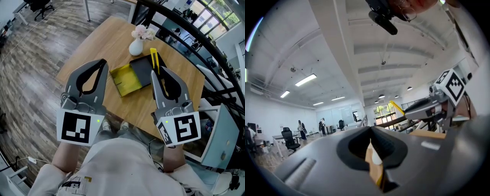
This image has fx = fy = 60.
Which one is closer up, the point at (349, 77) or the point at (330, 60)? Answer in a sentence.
Between the point at (349, 77) and the point at (330, 60), the one that comes first in depth is the point at (349, 77).

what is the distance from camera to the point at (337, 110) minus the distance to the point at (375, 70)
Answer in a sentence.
The extra depth of the point at (337, 110) over the point at (375, 70) is 1.6 m.

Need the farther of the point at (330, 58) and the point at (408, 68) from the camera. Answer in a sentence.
Looking at the point at (330, 58) and the point at (408, 68), the one further back is the point at (408, 68).

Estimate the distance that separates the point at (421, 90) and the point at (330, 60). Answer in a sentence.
The point at (421, 90) and the point at (330, 60) are 7.1 m apart.

